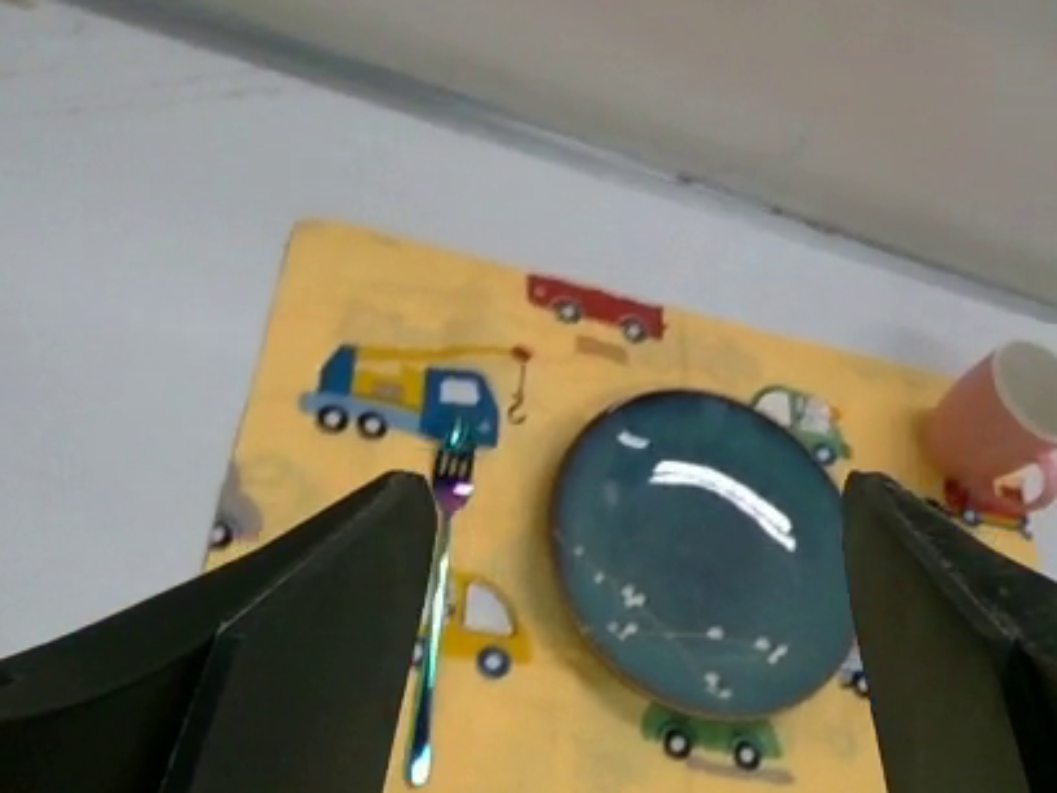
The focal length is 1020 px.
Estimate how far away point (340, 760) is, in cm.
11.1
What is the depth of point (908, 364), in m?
0.80
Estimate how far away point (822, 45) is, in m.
0.70
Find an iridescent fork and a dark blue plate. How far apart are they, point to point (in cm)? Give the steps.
Iridescent fork: at (452, 462), depth ≈ 60.0 cm
Dark blue plate: at (695, 514), depth ≈ 64.7 cm
Gap across the image ≈ 15.0 cm
Depth gap = 64.7 − 60.0 = 4.7 cm
Distance = √(gap across the image² + depth gap²) = √(15.0² + 4.7²) = 15.7 cm
